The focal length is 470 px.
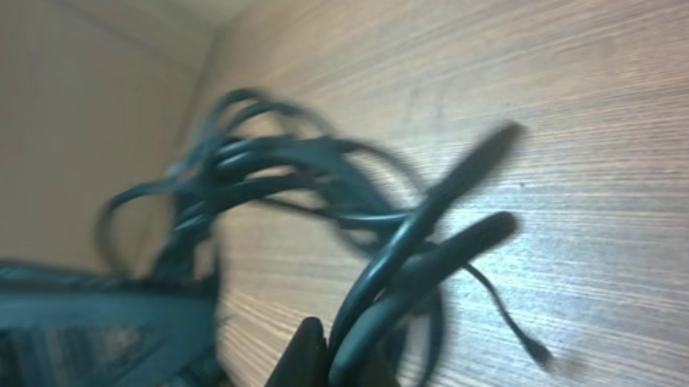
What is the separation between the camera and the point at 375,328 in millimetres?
79

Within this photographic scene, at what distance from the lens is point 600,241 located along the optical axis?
263 millimetres

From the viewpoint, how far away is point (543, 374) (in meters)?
0.26

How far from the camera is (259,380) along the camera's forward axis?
45.4cm

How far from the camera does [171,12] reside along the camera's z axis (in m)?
0.90

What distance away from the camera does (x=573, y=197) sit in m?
0.28

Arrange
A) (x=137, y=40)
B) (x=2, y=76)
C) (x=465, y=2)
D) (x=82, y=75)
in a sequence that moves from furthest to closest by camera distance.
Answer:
1. (x=137, y=40)
2. (x=82, y=75)
3. (x=2, y=76)
4. (x=465, y=2)

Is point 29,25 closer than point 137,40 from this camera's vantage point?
Yes

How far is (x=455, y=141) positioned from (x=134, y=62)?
2.341 ft

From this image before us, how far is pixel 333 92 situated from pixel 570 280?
33.7cm

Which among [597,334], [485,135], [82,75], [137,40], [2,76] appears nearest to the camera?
[597,334]

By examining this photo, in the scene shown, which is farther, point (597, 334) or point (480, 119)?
point (480, 119)

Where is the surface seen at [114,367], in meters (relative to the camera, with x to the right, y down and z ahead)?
(-0.066, 0.050, 0.135)

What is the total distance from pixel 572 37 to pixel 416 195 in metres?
0.16

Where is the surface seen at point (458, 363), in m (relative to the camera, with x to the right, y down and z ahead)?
(0.073, 0.108, 0.304)

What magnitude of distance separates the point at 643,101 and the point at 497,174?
97 mm

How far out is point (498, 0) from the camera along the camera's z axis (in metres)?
0.38

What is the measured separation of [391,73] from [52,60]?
0.64m

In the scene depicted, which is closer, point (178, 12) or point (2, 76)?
point (2, 76)

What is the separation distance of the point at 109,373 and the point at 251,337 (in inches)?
14.49

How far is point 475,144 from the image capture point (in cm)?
35.1

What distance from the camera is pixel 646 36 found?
0.916ft

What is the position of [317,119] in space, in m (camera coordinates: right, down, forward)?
(-0.031, -0.086, 0.533)
